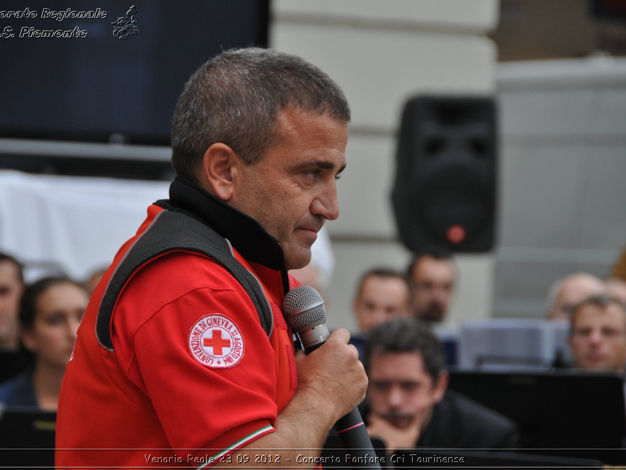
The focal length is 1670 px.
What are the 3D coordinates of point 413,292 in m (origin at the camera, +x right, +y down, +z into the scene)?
(0.83, 0.47, 13.82)

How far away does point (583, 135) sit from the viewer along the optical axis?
29.2 meters

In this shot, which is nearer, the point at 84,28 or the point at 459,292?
the point at 84,28

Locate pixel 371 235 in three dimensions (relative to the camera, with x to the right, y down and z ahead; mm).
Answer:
(490, 4, 13940)

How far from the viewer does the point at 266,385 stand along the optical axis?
3.03 m

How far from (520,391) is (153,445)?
4885 mm

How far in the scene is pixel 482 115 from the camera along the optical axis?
470 inches

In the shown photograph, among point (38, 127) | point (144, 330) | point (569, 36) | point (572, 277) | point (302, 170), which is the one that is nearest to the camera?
point (144, 330)

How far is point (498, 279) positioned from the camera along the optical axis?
30891 millimetres

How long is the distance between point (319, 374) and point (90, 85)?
7.48 m

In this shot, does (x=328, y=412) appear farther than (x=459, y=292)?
No

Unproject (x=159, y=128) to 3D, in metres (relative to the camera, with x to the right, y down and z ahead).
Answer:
(-1.04, -0.72, 11.24)

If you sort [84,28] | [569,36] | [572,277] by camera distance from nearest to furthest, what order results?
[84,28]
[572,277]
[569,36]

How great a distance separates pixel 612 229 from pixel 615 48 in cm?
319

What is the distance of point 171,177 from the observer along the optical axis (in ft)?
42.8

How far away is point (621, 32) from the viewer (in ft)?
87.4

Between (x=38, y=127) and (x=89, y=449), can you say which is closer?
(x=89, y=449)

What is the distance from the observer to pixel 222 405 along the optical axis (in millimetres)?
2896

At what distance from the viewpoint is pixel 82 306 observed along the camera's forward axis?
361 inches

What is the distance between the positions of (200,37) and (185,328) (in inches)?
312

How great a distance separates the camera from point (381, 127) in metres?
14.0

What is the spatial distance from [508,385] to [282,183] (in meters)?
4.60

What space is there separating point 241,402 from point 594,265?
26.8 m
